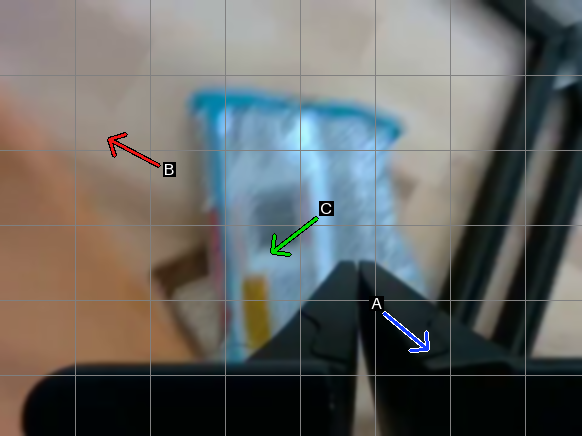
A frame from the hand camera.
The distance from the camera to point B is 22.0 centimeters.
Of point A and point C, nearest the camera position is point A.
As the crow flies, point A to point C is 13.9 centimeters.
